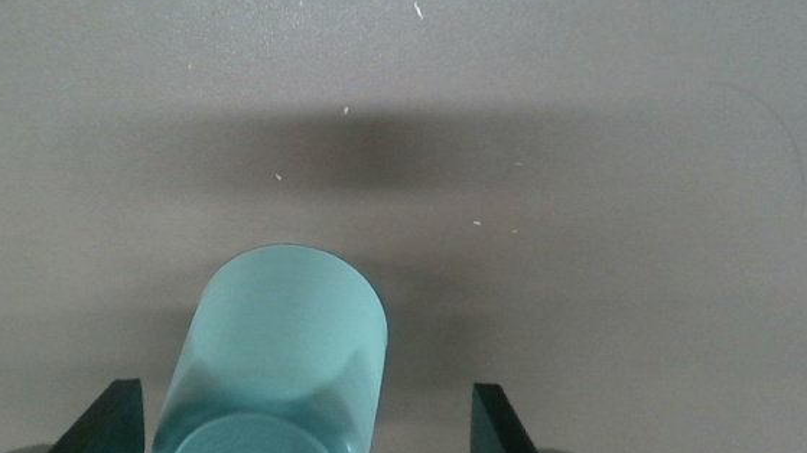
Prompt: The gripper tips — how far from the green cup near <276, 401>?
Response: about 3.0 cm

